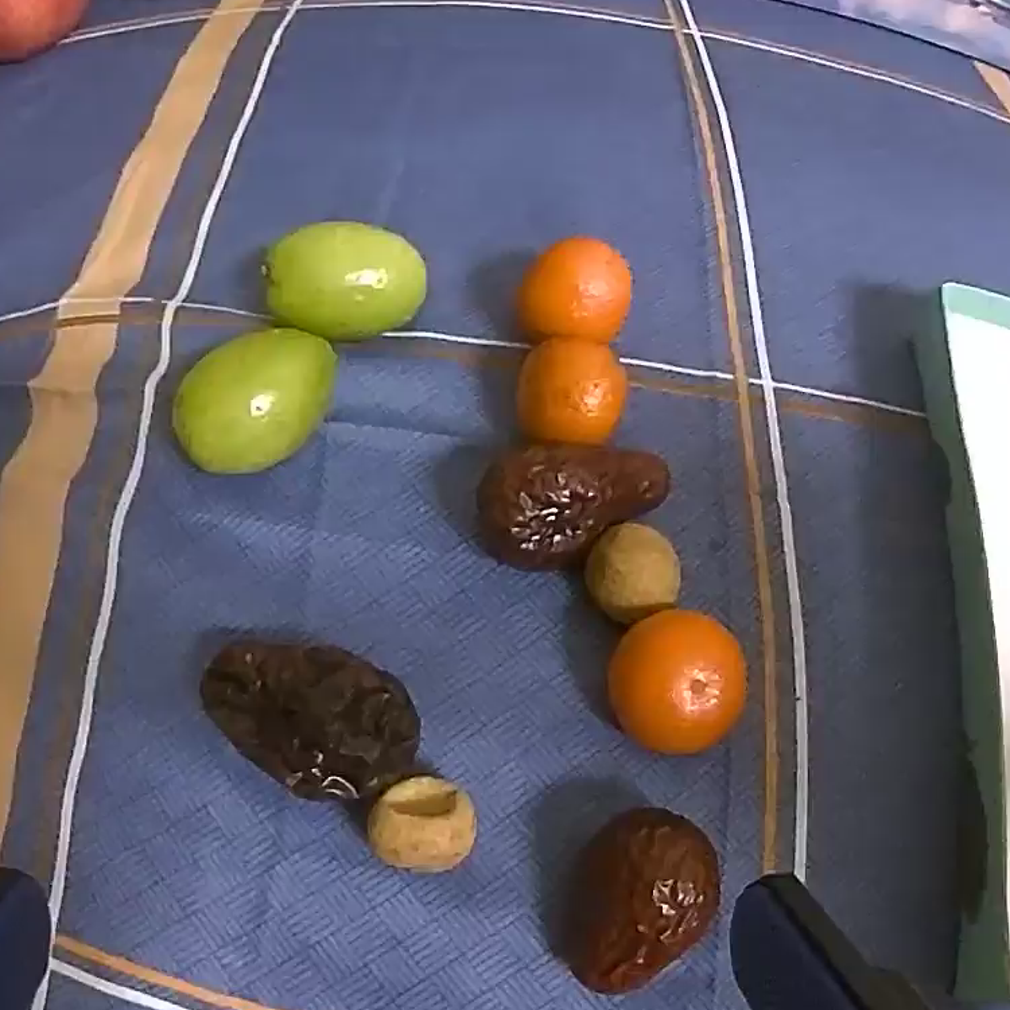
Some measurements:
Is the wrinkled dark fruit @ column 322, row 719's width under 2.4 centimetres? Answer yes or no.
no
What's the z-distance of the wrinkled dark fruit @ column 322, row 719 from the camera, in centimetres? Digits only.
18.8
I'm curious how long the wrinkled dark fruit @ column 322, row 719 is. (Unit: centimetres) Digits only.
5.4
